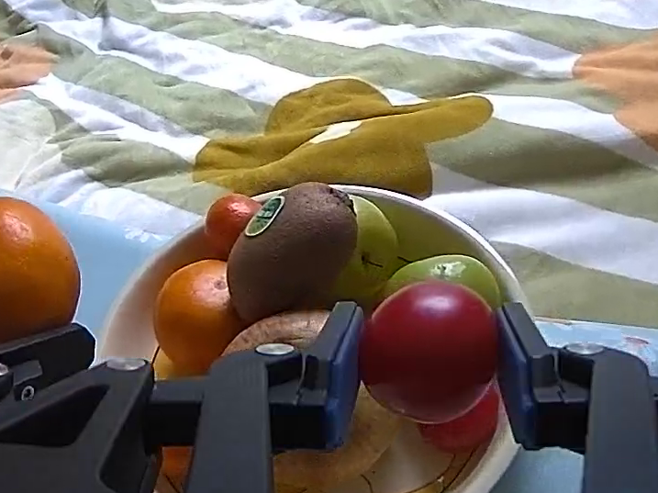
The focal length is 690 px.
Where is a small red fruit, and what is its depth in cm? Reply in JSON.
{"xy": [428, 348], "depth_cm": 12.5}
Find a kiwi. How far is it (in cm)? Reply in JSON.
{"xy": [290, 257], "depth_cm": 26.1}
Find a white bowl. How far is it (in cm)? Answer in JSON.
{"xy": [413, 476], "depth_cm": 26.0}
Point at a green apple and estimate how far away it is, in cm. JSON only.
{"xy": [377, 249], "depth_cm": 30.8}
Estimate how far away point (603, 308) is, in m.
0.535
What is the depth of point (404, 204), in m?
0.337
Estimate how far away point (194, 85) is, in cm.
80.7
